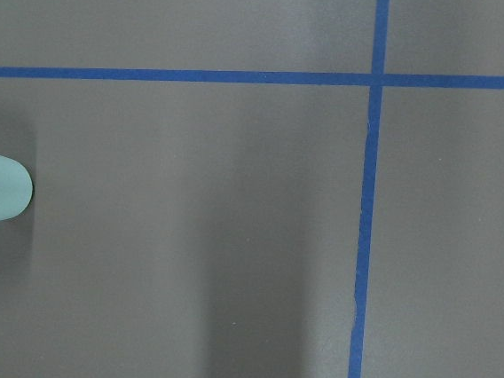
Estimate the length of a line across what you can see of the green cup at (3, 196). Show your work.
True size ≈ 5.5 cm
Opposite edges: (3, 157), (3, 219)
Size in the image = 219 - 157 = 62 px
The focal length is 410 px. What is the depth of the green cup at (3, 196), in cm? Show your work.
Depth = focal length * true size / size in the image = 410 * 5.5 / 62 = 36.4 cm
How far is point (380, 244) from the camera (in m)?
0.336
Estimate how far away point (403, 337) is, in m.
0.333
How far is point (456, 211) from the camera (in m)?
0.326
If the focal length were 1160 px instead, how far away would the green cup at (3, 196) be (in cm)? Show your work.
Depth = focal length * true size / size in the image = 1160 * 5.5 / 62 = 102.9 cm
